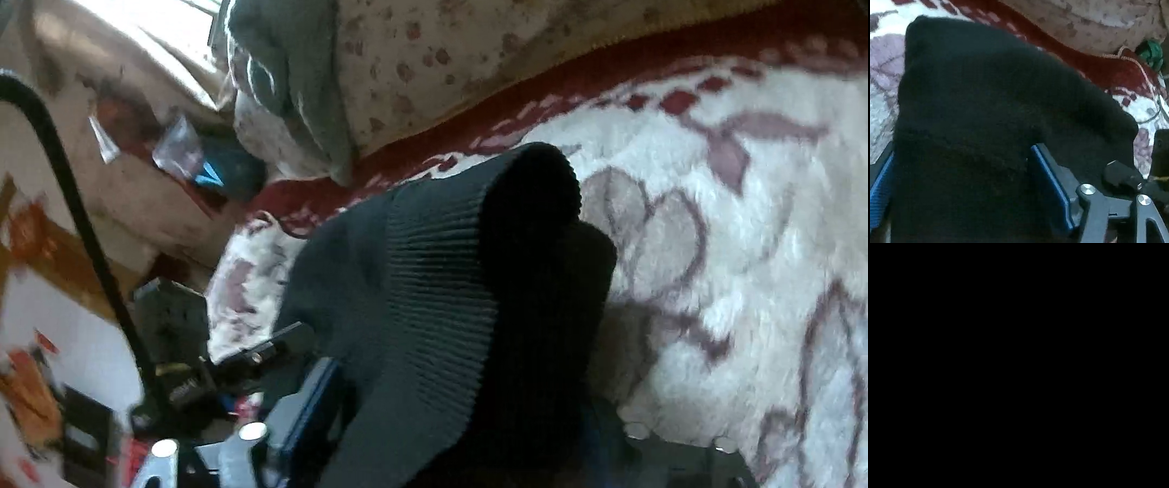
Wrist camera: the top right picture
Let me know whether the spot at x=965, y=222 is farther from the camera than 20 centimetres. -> No
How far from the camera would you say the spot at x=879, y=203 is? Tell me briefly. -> Measured from the camera, the spot at x=879, y=203 is 6.6 centimetres away.
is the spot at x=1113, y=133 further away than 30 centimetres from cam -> No
